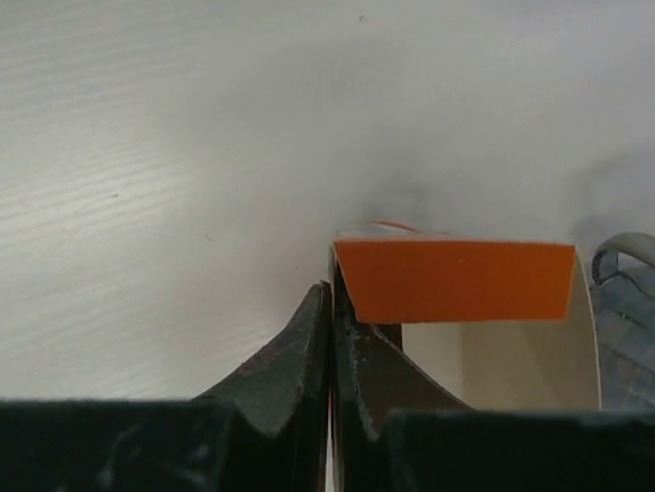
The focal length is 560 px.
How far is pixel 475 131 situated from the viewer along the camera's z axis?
0.870 ft

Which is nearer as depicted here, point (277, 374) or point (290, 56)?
point (277, 374)

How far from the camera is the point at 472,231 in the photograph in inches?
10.75

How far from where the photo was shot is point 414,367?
91 mm

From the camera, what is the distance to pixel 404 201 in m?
0.264

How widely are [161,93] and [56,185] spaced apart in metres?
0.058

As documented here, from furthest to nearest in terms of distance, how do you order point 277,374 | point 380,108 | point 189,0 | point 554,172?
1. point 554,172
2. point 380,108
3. point 189,0
4. point 277,374

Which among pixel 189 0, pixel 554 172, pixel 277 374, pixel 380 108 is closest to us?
pixel 277 374

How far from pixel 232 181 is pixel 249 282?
46 millimetres

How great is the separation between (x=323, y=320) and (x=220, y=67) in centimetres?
16.0

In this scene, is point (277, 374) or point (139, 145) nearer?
point (277, 374)

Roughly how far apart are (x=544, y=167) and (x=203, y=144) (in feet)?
0.547

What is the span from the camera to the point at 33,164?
230mm

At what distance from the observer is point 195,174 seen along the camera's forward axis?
0.799 ft

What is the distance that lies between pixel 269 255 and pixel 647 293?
180 millimetres

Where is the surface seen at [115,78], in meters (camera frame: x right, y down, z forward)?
(-0.088, -0.070, 0.231)

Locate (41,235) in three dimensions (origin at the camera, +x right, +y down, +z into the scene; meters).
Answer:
(-0.119, -0.005, 0.235)

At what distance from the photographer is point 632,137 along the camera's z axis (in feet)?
0.927

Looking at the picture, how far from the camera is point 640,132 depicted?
0.929 ft

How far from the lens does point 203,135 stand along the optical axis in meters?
0.242

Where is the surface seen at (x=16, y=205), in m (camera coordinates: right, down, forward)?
(-0.128, -0.017, 0.232)

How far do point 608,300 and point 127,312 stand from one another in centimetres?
22.4

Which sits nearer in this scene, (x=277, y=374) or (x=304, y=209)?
(x=277, y=374)
